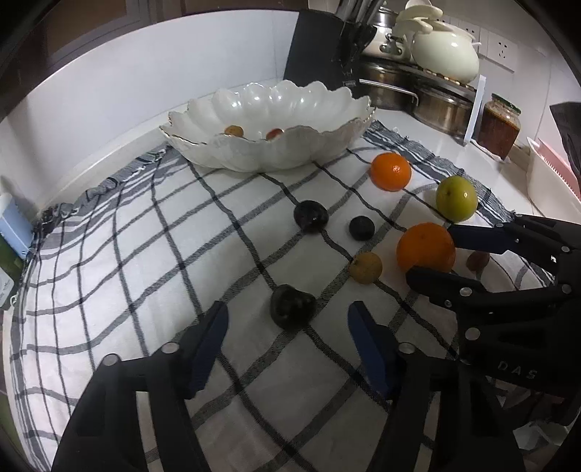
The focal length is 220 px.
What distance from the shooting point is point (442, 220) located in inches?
7.56

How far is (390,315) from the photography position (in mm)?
138

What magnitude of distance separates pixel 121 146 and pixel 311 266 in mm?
381

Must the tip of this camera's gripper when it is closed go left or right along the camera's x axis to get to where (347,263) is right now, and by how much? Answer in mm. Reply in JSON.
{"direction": "right", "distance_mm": 46}

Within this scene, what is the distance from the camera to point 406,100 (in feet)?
1.32

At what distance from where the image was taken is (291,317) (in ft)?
0.41

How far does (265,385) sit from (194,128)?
34.0 cm

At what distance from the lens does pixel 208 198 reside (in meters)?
0.23

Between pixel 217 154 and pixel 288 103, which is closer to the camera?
pixel 217 154

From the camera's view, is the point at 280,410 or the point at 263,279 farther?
the point at 263,279

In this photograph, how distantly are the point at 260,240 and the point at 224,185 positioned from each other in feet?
0.32

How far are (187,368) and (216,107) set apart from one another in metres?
0.39

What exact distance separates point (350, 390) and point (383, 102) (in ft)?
1.83

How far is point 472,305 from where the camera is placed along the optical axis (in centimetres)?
7.5

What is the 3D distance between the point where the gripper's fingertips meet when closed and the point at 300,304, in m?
0.008

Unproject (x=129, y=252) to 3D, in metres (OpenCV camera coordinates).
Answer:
(-0.160, 0.005, 0.185)

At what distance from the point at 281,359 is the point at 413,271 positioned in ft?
0.33

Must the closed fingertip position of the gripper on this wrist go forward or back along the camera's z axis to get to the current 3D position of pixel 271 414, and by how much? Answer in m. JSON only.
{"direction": "back", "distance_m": 0.028}

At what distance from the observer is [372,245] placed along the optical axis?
17.6 cm

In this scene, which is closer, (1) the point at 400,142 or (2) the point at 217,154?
(2) the point at 217,154

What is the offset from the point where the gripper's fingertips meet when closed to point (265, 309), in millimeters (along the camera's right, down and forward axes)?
(-15, 8, 16)

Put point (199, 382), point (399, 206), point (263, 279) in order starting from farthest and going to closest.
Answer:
point (399, 206) > point (263, 279) > point (199, 382)

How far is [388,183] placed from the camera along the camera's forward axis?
21.0 centimetres

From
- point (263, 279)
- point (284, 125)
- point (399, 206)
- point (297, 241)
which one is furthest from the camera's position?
point (284, 125)

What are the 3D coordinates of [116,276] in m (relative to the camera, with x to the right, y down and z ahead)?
(-0.164, 0.028, 0.167)

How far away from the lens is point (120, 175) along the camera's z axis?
0.28 metres

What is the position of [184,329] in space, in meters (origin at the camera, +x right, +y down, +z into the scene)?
(-0.073, 0.058, 0.138)
